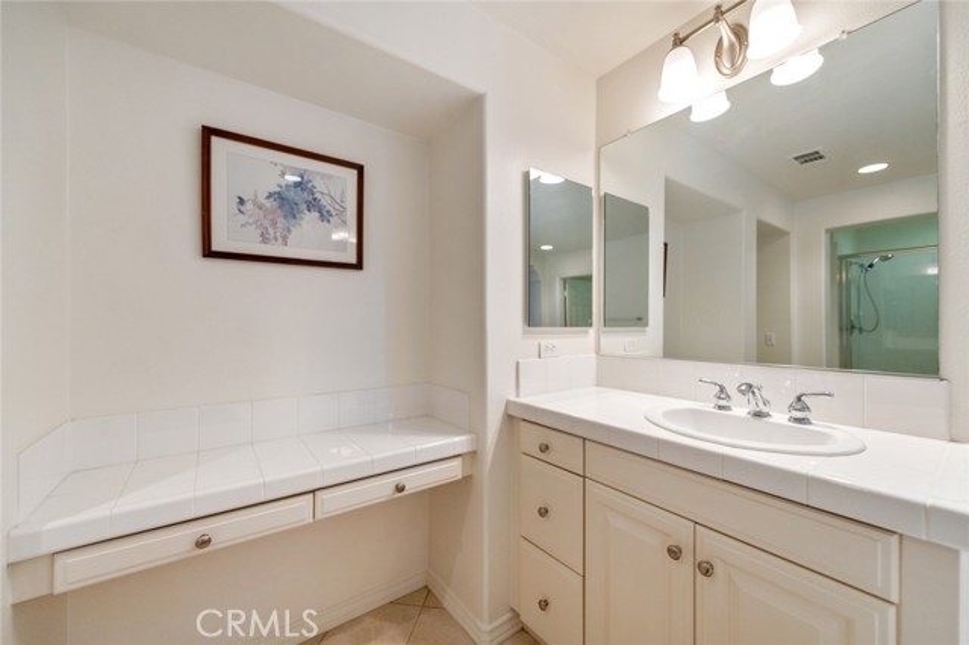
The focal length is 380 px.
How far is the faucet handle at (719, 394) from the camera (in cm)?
128.5
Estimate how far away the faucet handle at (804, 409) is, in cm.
108.2
